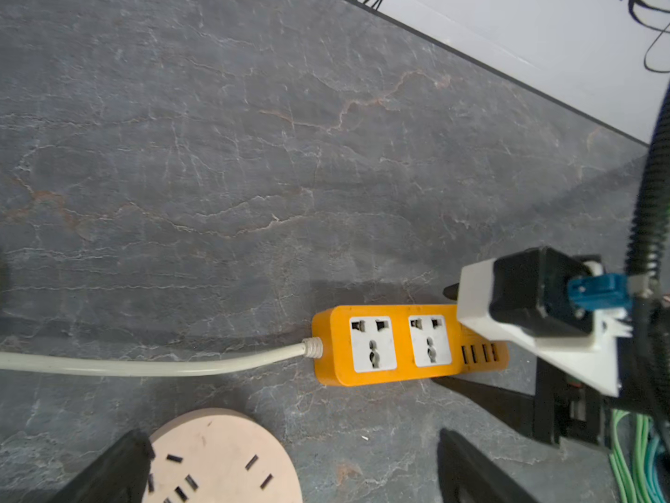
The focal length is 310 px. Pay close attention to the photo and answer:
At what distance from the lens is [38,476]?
0.136 meters

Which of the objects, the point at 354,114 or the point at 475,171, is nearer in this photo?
the point at 354,114

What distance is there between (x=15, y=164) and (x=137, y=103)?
8.7cm

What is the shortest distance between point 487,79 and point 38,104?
48.3 cm

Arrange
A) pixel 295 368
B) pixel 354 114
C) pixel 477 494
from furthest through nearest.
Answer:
pixel 354 114 > pixel 295 368 > pixel 477 494

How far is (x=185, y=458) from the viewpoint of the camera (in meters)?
0.146

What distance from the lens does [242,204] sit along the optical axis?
23.3 centimetres

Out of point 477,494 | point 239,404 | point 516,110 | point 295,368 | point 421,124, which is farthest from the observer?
point 516,110

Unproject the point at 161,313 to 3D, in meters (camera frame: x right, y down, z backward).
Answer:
(-0.111, 0.037, -0.185)

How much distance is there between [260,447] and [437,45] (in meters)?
0.454

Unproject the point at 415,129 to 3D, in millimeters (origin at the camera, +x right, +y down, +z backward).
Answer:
(82, -119, -351)

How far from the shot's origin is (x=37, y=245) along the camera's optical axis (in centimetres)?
16.3

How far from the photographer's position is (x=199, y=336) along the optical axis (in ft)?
0.629

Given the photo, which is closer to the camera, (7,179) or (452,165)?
(7,179)

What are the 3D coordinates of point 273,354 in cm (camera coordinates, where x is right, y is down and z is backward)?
(-4.1, 6.3, -19.7)

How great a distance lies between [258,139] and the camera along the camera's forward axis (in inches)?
10.13

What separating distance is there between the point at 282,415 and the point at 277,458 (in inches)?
1.39

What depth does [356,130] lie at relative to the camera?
0.312 meters

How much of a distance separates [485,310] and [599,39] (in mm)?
512

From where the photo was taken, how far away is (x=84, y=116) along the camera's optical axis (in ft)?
0.649

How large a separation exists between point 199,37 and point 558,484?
0.479m

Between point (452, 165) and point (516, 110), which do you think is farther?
point (516, 110)

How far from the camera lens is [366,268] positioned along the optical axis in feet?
0.882
